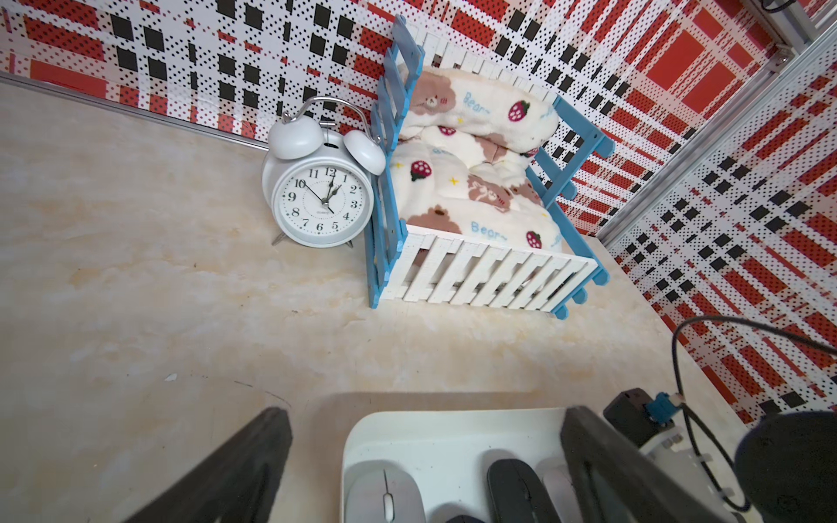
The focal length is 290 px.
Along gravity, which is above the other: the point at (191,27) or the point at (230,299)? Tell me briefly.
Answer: It's the point at (191,27).
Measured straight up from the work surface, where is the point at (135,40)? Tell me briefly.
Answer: It's 5.9 centimeters up.
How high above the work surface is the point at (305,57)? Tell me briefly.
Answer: It's 11.7 centimeters up.
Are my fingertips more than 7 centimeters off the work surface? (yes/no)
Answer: yes
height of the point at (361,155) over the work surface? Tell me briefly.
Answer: Its height is 12.5 centimeters.
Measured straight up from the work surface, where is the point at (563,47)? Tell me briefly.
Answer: Its height is 27.5 centimeters.
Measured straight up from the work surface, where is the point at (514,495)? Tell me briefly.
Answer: Its height is 2.2 centimeters.
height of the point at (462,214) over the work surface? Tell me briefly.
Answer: It's 8.9 centimeters up.
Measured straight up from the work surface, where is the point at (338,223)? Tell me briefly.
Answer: It's 3.9 centimeters up.
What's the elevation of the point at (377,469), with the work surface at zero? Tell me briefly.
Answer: It's 0.0 centimeters up.
